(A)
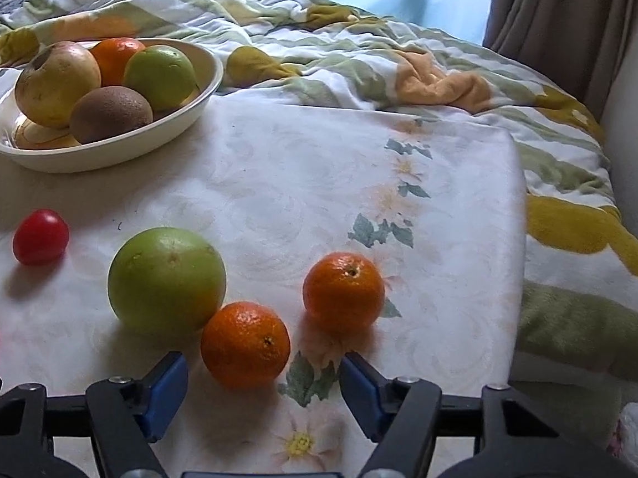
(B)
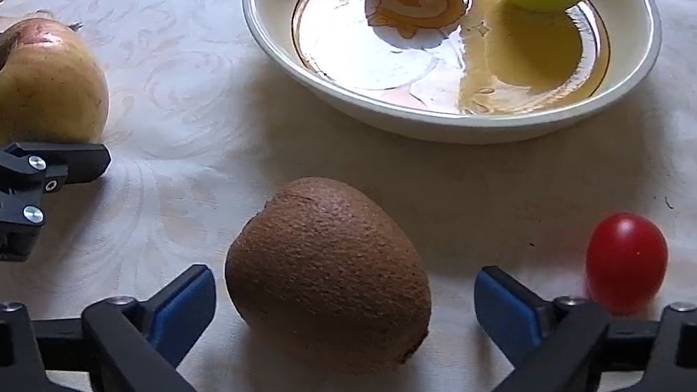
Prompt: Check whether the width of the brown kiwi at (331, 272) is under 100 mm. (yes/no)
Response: Yes

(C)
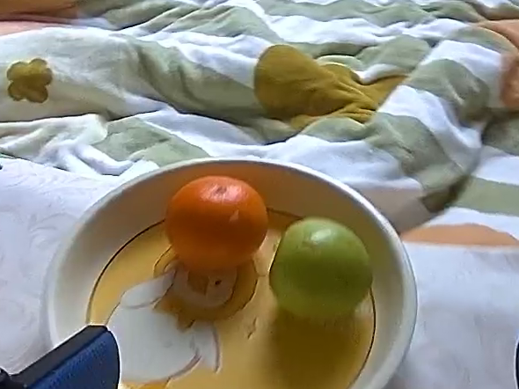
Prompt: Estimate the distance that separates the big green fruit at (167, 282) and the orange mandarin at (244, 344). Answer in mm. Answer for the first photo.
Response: 37 mm

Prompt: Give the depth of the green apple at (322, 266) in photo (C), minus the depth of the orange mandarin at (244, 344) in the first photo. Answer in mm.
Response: 173 mm

